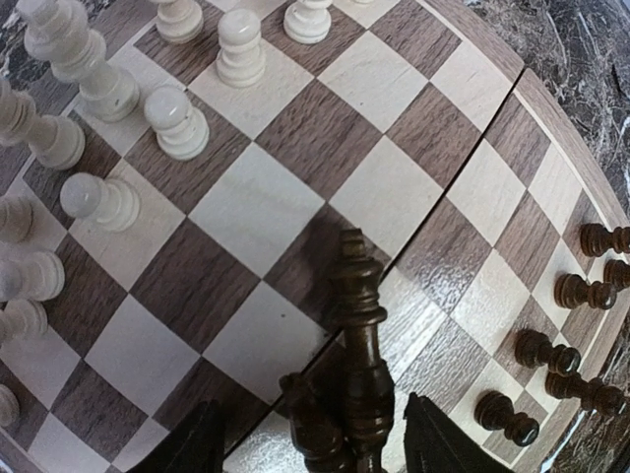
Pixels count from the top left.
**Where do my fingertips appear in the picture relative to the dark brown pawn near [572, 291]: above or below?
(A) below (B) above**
(A) below

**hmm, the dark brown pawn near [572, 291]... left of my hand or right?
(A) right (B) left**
(A) right

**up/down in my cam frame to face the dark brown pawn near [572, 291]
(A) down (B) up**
(B) up

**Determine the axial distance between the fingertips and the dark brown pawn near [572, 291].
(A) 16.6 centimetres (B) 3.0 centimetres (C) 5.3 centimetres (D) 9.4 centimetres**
(B) 3.0 centimetres

